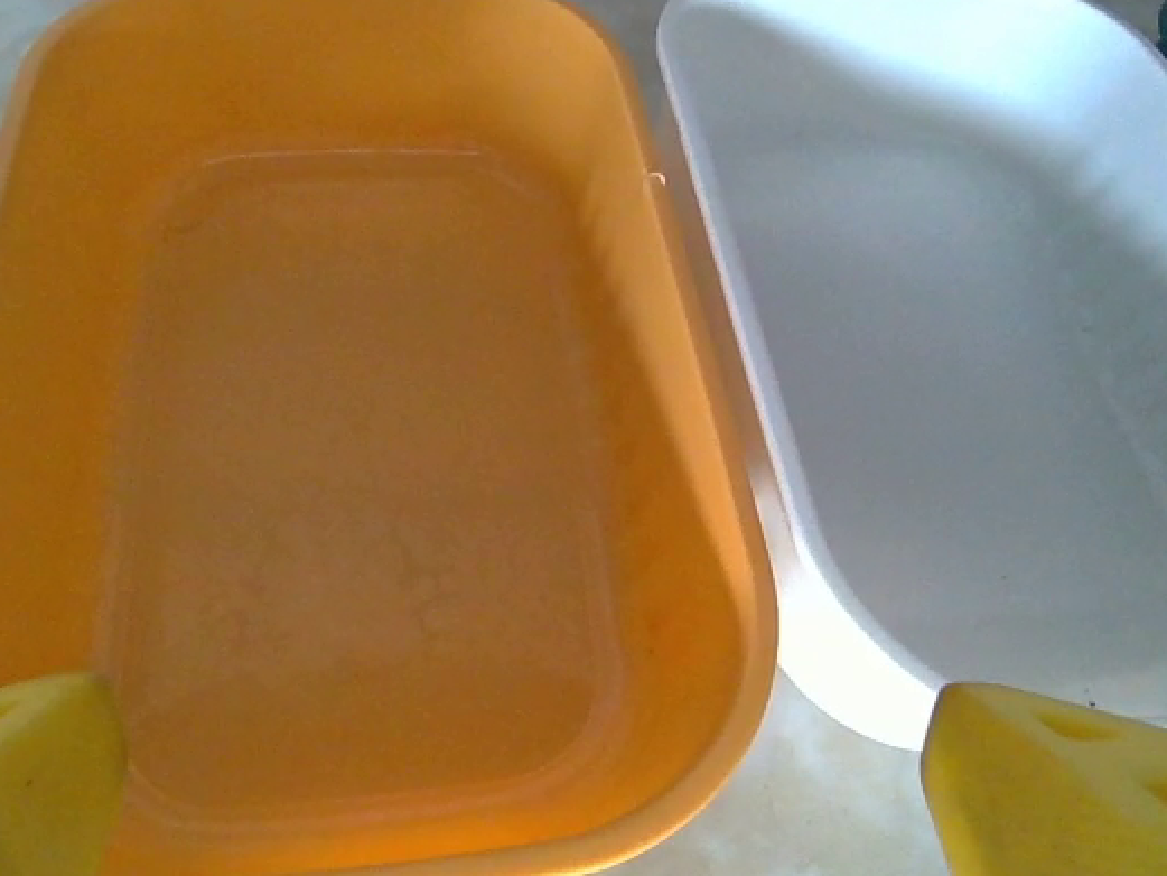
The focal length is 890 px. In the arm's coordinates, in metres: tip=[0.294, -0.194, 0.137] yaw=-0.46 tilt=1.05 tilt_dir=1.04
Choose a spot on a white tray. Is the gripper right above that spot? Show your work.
White tray: pixel (971, 200)
Spot straight below the gripper: (450, 858)
Gap right in the picture ≈ 0.177 m
Gap up in the picture ≈ 0.216 m
Picture right, in the arm's axes = (cos(yaw), sin(yaw)) = (cos(-0.46), sin(-0.46)) = (0.896, -0.444)
Picture up, in the arm's axes = (-sin(yaw), cos(yaw)) = (0.444, 0.896)
Move = gap right × picture right + gap up × picture up = 0.177 × (0.896, -0.444) + 0.216 × (0.444, 0.896) = (0.254, 0.115) m
New position = tip + move = (0.294, -0.194) + (0.254, 0.115) = (0.548, -0.079) m
Distance to move = √(0.254² + 0.115²) = 0.279 m
Lined up (within 0.02 m)? 0.279 ≥ 0.02, so no
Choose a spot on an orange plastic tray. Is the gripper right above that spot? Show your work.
Orange plastic tray: pixel (323, 440)
Spot straight below the gripper: (450, 858)
Gap right in the picture ≈ -0.041 m
Gap up in the picture ≈ 0.103 m
Picture right, in the arm's axes = (cos(yaw), sin(yaw)) = (cos(-0.46), sin(-0.46)) = (0.896, -0.444)
Picture up, in the arm's axes = (-sin(yaw), cos(yaw)) = (0.444, 0.896)
Move = gap right × picture right + gap up × picture up = -0.041 × (0.896, -0.444) + 0.103 × (0.444, 0.896) = (0.009, 0.110) m
New position = tip + move = (0.294, -0.194) + (0.009, 0.110) = (0.303, -0.084) m
Distance to move = √(0.009² + 0.110²) = 0.110 m
Lined up (within 0.02 m)? 0.110 ≥ 0.02, so no
